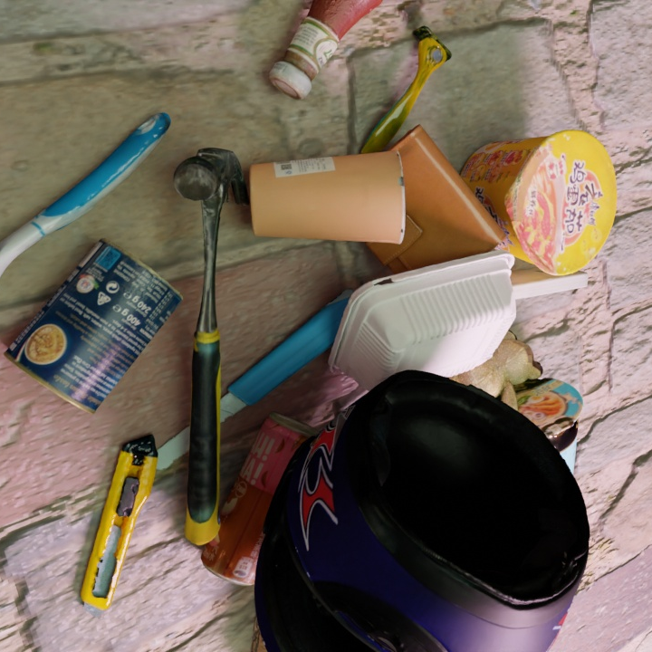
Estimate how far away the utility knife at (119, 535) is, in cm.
68.9
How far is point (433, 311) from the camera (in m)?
0.739
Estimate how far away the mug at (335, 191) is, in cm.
69.0
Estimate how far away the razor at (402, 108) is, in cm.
76.4
